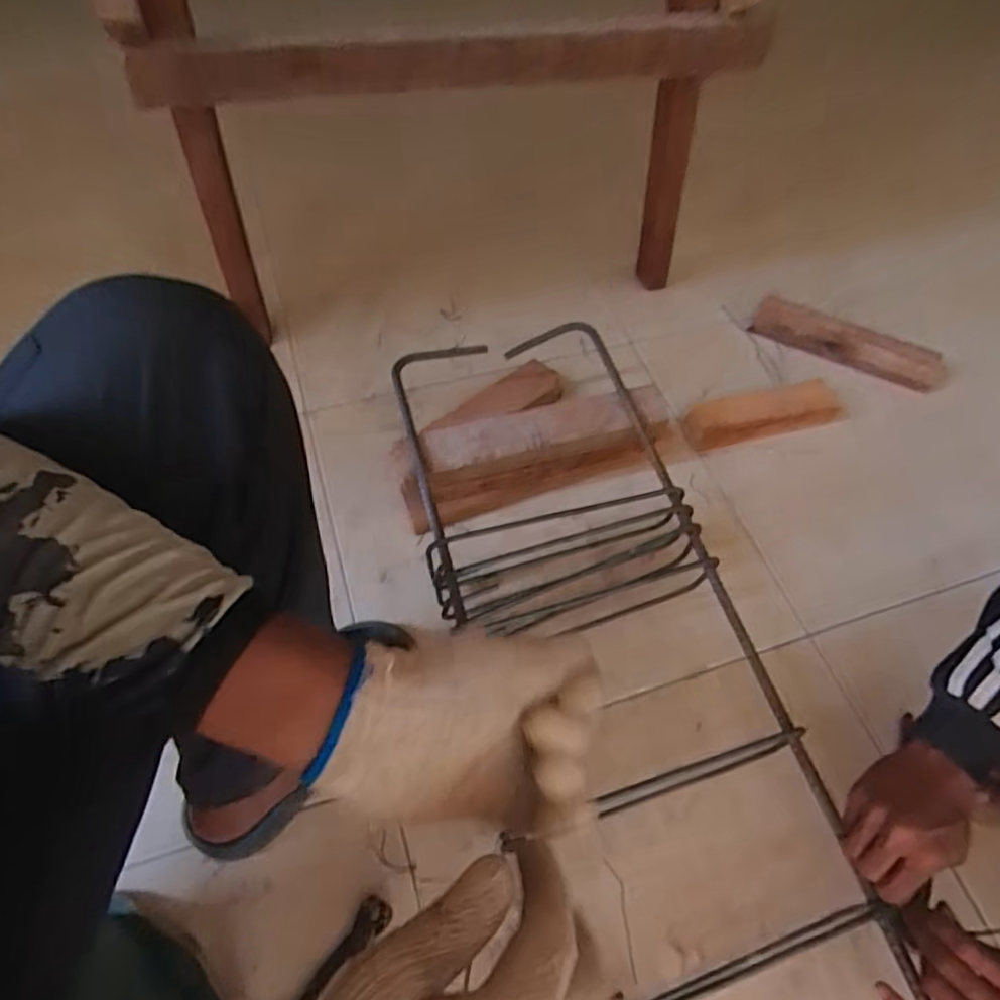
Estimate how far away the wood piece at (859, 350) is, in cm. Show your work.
Opposite edges: (754, 312), (946, 378)
Real span ≈ 32.4 cm
Span in the image = √((946 − 754)² + (378 − 312)²) = 203 px
Focal length ≈ 650 px
Distance from the camera = focal length × real span ÷ span in the image = 650 × 32.4 ÷ 203 = 103.7 cm
